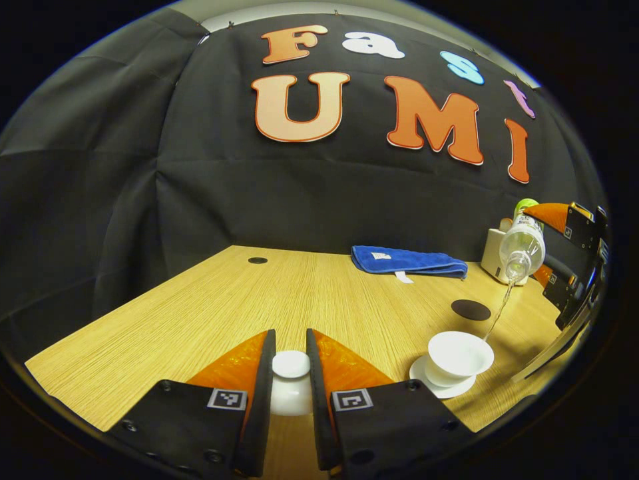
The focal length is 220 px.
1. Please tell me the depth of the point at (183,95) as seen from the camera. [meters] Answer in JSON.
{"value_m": 0.473}
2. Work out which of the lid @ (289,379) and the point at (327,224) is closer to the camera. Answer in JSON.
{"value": "lid @ (289,379)"}
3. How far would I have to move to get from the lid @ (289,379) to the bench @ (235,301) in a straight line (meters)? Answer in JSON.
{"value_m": 0.285}
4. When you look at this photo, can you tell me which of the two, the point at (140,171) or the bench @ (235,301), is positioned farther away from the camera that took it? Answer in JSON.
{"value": "point at (140,171)"}
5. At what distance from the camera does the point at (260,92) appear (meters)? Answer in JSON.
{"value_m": 0.530}
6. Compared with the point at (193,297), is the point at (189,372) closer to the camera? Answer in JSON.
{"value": true}
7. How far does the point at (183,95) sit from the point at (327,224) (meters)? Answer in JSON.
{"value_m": 0.762}
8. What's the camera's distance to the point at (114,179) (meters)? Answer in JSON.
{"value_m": 0.352}
